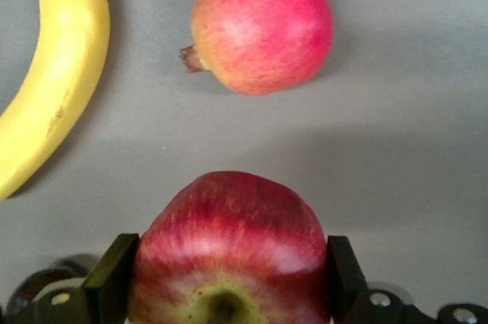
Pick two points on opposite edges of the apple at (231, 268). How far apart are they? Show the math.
Physical span ≈ 6.0 cm
Endpoints: (133, 268), (325, 268)
Span in the image = 325 - 133 = 192 px
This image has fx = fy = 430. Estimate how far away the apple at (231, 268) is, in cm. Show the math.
Depth = focal length · physical span / span in the image = 430 · 6.0 / 192 = 13.4 cm
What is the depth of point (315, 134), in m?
0.288
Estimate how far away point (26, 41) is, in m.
0.287
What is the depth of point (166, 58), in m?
0.285
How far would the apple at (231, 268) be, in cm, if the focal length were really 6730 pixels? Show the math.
Depth = focal length · physical span / span in the image = 6730 · 6.0 / 192 = 210.3 cm
